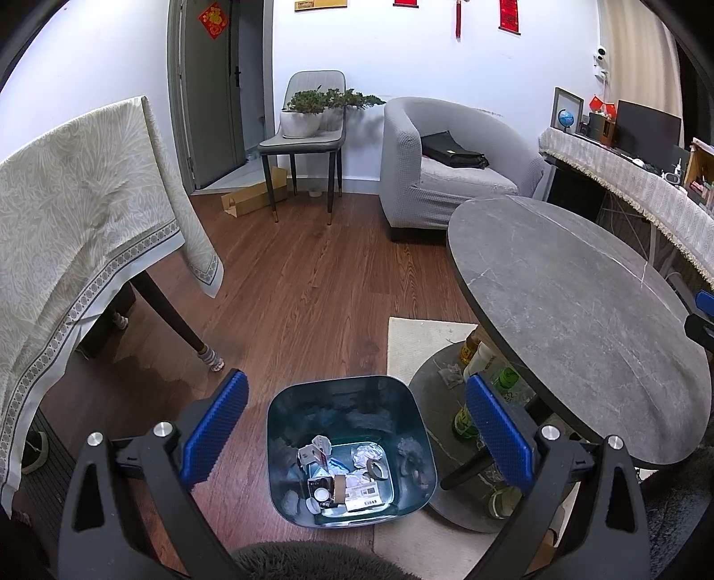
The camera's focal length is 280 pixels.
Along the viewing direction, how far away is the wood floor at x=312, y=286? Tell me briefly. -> Close to 102 cm.
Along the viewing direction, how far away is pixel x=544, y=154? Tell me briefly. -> Close to 127 cm.
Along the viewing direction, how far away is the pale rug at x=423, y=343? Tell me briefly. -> Close to 82 cm.
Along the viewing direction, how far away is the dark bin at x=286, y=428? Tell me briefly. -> Close to 43 cm.
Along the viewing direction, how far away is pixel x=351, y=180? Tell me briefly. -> Close to 167 cm.
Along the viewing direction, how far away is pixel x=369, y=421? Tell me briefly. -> Close to 53 cm.
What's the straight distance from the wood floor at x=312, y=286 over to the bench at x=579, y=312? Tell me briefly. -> approx 91 cm
